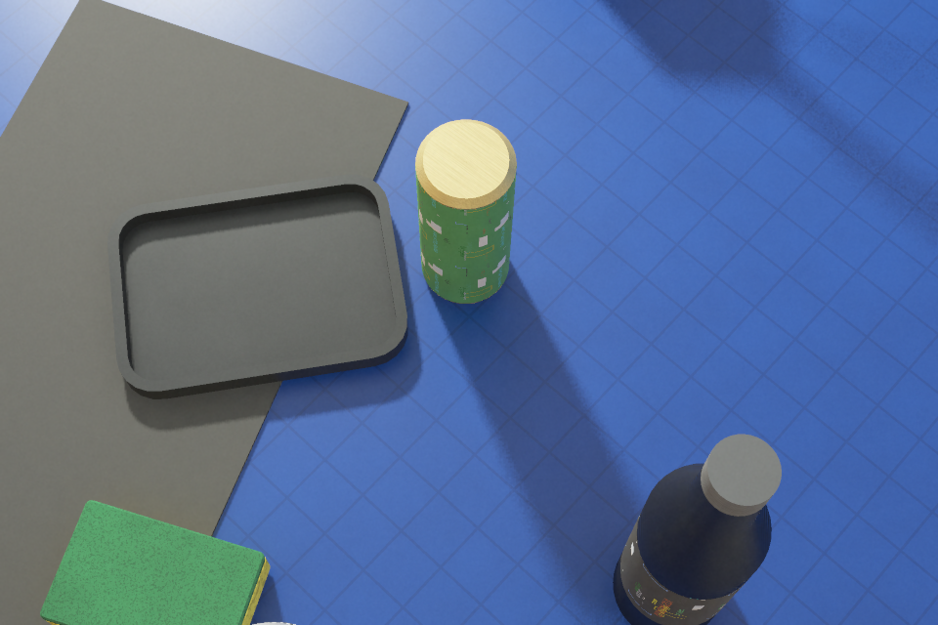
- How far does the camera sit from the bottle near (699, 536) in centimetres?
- 61.5cm
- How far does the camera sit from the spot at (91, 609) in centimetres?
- 74.4cm
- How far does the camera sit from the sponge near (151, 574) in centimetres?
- 75.2cm
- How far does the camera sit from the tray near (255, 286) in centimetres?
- 84.3cm
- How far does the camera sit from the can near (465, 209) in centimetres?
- 72.5cm
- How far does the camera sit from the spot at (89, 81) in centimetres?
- 90.0cm
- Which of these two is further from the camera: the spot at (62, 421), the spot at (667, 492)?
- the spot at (62, 421)
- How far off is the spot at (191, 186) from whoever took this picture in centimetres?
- 87.2cm
